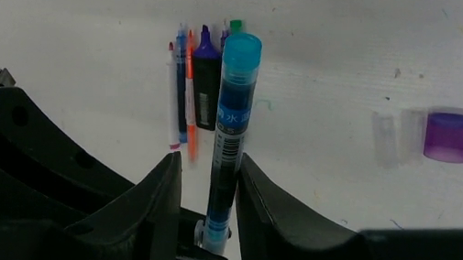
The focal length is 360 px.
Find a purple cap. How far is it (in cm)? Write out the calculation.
Location: (447, 140)
Opposite edges: (445, 161), (451, 113)
Apparent span = sqrt((451 - 445)^2 + (161 - 113)^2) = 48 px
Physical span: about 3.4 cm
Distance from the camera = focal length * physical span / apparent span = 360 * 3.4 / 48 = 25.5 cm
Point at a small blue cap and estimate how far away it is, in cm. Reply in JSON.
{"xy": [242, 53], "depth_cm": 10.1}
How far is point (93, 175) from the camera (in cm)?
15.0
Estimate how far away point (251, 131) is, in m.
0.333
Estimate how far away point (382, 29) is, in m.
0.251
